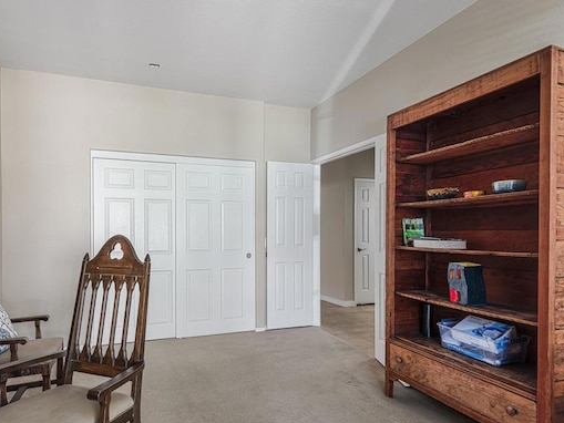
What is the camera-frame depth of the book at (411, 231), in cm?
275.8
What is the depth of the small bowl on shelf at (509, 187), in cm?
202.5
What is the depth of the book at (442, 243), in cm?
244.3
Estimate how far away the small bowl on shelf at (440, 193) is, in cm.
249.9
